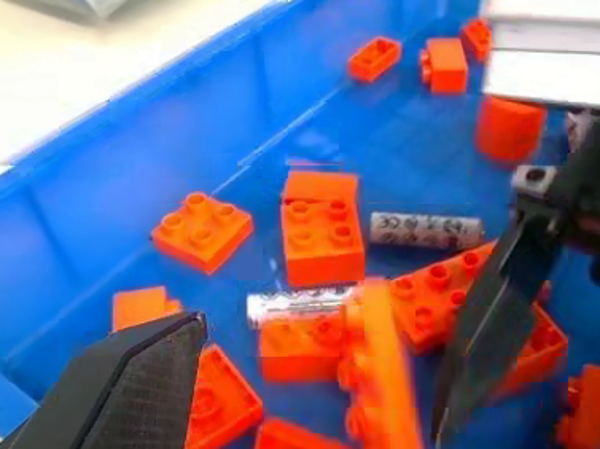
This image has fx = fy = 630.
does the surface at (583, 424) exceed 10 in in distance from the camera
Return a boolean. false
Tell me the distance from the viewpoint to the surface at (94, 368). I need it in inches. roughly 3.0 in
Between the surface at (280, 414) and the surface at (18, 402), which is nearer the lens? the surface at (18, 402)
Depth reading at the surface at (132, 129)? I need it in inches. roughly 9.3 in
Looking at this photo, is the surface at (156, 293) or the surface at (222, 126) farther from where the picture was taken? the surface at (222, 126)
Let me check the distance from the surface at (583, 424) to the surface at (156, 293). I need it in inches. roughly 5.8 in
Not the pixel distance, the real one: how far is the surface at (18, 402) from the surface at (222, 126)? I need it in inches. roughly 6.0 in
